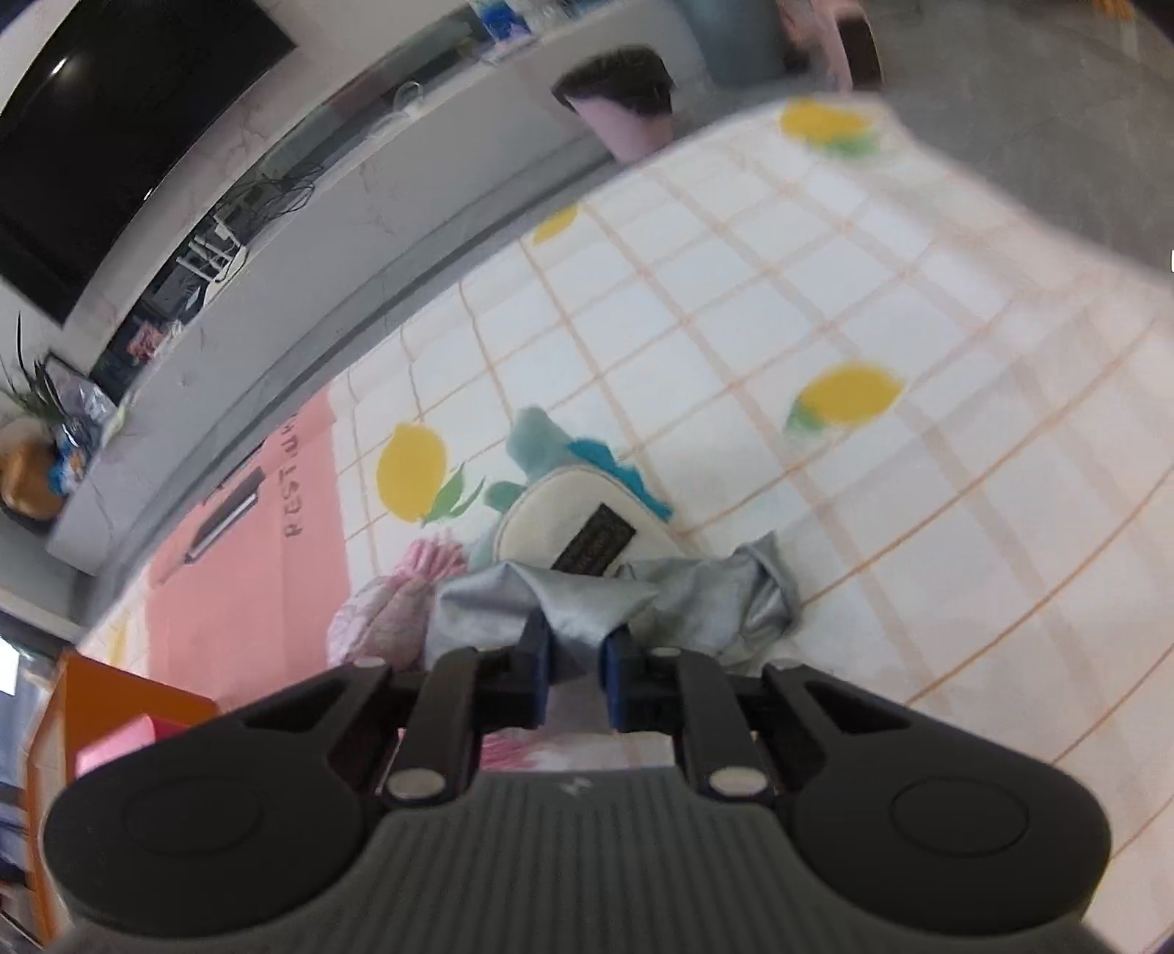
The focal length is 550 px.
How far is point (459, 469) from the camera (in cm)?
27.7
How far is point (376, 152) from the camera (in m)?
1.15
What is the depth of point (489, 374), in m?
0.30
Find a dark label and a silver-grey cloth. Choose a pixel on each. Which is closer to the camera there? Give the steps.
Dark label: pixel (605, 534), depth ~ 18.0 cm
Silver-grey cloth: pixel (727, 607), depth ~ 14.5 cm
Compare the depths: 14.5 < 18.0
Closer: silver-grey cloth
